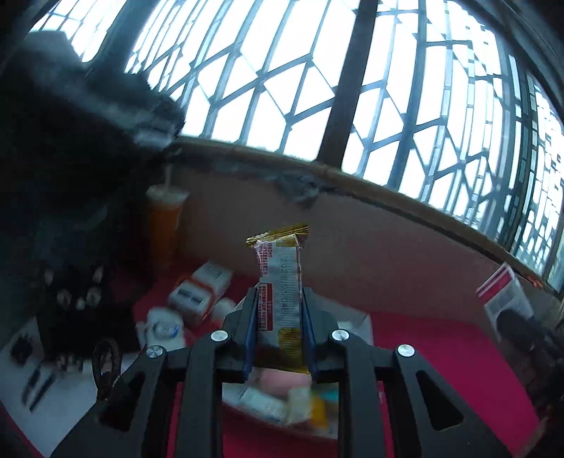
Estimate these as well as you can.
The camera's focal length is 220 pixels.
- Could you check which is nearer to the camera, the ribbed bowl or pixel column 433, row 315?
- I can't find the ribbed bowl in this picture.
- Using depth, how far is the snack bar seen at column 280, row 282 from pixel column 233, row 220, in cm?
- Estimated: 40.2 centimeters.
- What's the distance from my viewpoint to pixel column 232, row 411, in cm?
- Close to 20.9 centimeters.
